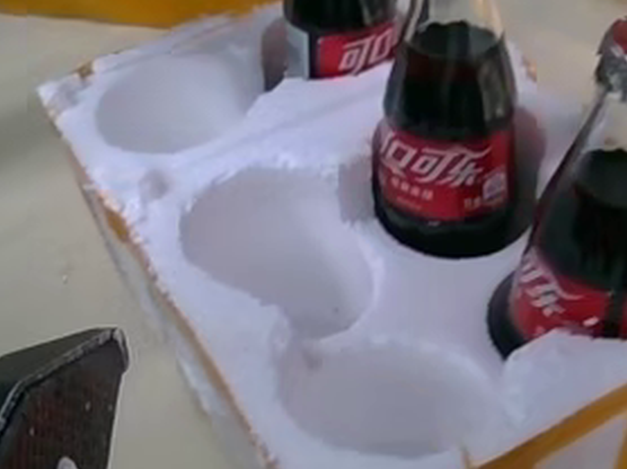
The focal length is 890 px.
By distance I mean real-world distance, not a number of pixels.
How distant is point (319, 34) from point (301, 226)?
0.085 metres

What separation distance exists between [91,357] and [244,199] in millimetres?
243

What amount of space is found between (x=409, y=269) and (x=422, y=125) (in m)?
0.052

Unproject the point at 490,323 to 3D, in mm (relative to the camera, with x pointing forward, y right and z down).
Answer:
(294, 59, 30)

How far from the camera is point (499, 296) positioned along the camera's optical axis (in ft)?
0.982

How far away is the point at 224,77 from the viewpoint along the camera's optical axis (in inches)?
15.46

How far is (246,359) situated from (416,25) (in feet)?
0.412

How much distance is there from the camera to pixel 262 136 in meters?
0.346

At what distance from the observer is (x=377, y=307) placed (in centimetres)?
30.8

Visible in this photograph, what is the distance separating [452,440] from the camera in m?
0.236

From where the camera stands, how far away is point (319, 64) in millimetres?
371

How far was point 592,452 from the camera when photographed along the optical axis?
259mm

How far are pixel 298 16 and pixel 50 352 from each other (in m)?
0.304

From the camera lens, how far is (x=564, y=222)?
25.6 centimetres

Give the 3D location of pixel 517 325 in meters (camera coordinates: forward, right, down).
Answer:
(0.281, 0.065, 0.029)

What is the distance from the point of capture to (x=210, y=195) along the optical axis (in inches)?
12.79

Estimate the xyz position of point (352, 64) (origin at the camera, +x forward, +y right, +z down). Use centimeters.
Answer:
(37.1, 1.6, -6.9)
